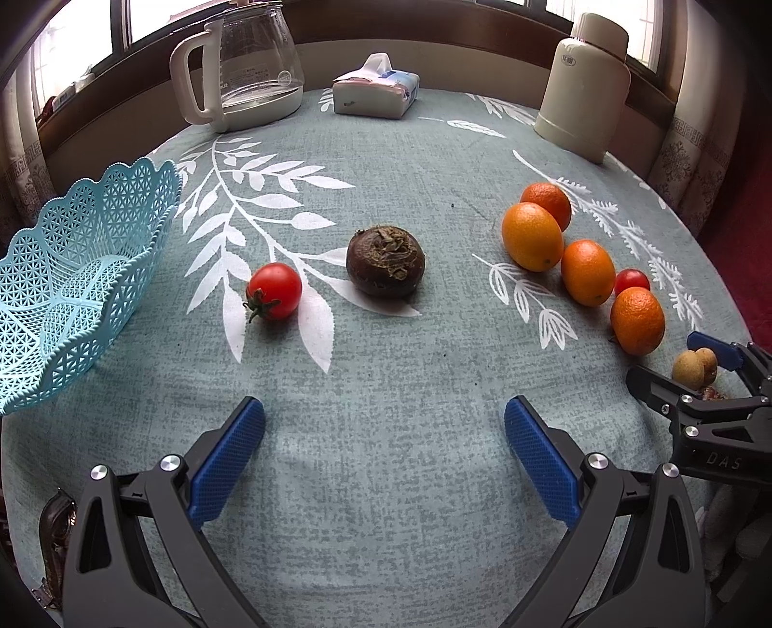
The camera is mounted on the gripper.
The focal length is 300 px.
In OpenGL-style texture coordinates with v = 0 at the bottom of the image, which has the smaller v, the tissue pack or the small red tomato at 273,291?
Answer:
the small red tomato
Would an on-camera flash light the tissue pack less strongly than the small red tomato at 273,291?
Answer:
yes
